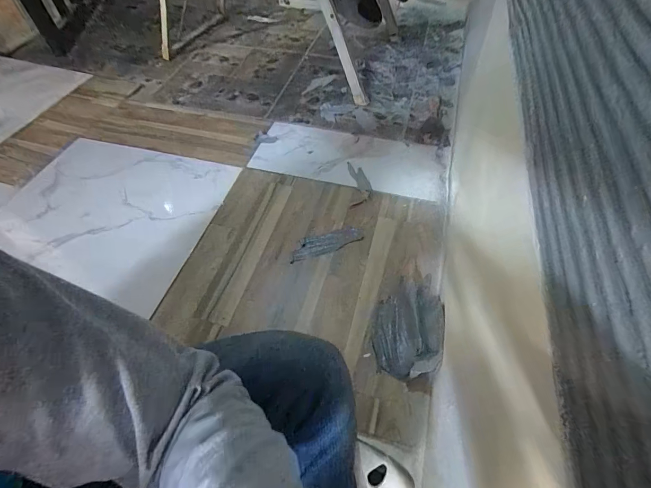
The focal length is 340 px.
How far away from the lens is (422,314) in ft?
1.934

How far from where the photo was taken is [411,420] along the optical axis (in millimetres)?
511

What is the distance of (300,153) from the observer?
2.954 feet

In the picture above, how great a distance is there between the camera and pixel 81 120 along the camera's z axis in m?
1.050

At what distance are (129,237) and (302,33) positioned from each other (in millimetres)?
1080

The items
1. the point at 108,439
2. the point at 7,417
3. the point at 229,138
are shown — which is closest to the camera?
the point at 7,417

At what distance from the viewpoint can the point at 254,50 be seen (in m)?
1.255

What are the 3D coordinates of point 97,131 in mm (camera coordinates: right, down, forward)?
(-670, -330, 993)

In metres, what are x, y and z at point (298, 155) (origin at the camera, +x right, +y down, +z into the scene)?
(-0.072, -0.235, 0.895)

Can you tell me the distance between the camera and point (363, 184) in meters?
0.819

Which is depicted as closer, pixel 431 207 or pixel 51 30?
pixel 431 207

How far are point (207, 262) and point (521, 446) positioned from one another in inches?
23.75

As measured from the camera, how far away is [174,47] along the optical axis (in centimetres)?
132.4

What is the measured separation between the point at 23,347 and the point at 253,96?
1045mm

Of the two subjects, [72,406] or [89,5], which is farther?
[89,5]

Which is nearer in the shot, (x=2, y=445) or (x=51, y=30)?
(x=2, y=445)

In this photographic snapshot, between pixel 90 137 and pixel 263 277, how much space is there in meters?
0.728

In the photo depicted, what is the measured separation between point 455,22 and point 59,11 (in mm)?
1477

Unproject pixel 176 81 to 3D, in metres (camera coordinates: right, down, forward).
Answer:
(-0.496, -0.542, 1.127)

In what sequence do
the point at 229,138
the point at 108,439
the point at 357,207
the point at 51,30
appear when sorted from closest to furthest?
the point at 108,439
the point at 357,207
the point at 229,138
the point at 51,30

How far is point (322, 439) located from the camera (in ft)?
1.045

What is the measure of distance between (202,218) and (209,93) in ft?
1.803

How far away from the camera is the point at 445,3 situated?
150.1 centimetres
